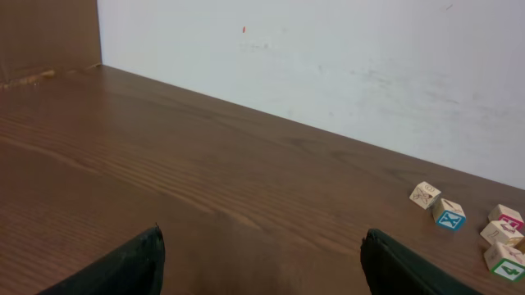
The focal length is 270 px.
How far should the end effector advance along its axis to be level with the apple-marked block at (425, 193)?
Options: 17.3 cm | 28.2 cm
28.2 cm
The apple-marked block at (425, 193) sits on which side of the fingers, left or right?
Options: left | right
right
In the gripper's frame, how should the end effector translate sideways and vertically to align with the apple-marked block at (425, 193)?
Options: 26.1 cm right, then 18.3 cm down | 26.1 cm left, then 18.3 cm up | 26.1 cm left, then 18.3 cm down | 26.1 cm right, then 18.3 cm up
26.1 cm right, then 18.3 cm down
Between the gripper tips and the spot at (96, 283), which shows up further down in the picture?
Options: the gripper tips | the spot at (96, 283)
the spot at (96, 283)
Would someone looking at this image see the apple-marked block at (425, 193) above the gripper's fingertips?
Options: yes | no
yes
